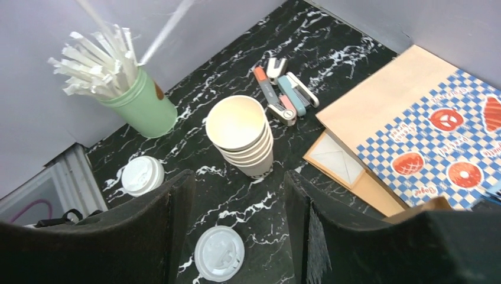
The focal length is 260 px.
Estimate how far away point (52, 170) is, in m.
0.630
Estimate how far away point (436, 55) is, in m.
0.523
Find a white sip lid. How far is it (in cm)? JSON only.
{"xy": [220, 249], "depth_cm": 46.0}
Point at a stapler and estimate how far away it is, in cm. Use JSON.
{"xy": [277, 65], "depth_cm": 59.5}
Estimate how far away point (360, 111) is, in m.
0.500
